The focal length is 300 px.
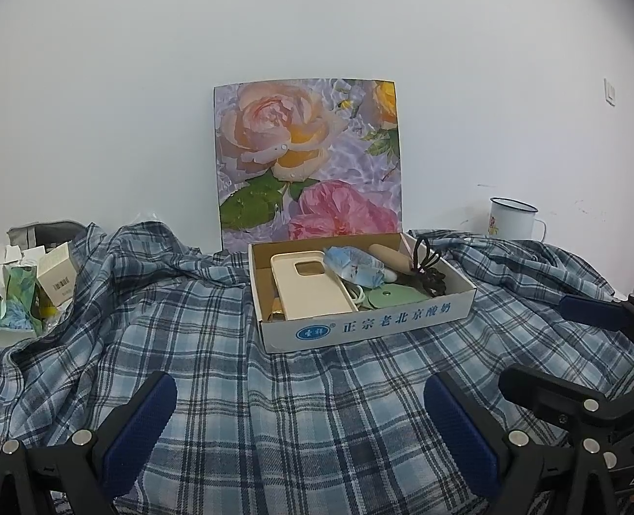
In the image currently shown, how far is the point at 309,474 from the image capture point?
152 mm

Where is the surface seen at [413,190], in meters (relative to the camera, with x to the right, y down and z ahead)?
(0.187, -0.132, 0.554)

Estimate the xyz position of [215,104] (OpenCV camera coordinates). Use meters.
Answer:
(-0.158, -0.250, 0.418)

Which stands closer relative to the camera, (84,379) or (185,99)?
(84,379)

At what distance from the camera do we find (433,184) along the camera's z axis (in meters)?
0.557

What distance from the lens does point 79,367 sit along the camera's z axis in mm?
202

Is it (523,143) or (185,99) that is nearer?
(185,99)

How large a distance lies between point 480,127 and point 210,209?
56.5 cm

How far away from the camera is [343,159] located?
1.491ft

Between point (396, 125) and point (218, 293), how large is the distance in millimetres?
378

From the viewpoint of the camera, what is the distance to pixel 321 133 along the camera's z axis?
44.3 cm

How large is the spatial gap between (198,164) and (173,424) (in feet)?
1.331

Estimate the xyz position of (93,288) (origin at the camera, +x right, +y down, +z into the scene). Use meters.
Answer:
(-0.253, 0.029, 0.270)

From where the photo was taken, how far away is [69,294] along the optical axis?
304 mm

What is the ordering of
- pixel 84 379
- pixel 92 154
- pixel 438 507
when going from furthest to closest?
pixel 92 154 > pixel 84 379 > pixel 438 507

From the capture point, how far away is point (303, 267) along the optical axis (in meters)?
0.374

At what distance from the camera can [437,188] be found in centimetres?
56.3

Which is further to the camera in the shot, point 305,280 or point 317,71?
point 317,71

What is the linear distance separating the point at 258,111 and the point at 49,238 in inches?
16.79

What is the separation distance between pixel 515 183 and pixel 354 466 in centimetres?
69.7

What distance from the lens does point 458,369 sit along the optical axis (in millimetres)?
238

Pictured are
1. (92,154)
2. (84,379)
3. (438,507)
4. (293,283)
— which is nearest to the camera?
(438,507)

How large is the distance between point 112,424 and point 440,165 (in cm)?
61.7
